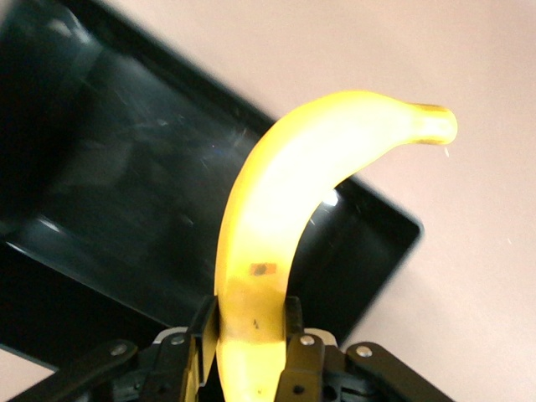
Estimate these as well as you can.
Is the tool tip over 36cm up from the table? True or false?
false
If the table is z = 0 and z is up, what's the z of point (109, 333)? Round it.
It's 4cm up.
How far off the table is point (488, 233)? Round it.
It's 0cm up.
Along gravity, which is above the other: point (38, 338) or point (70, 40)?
Point (38, 338) is higher.
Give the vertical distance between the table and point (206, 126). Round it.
Its height is 0cm.
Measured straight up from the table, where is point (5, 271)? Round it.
Its height is 3cm.
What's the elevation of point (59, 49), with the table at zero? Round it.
Its height is 3cm.
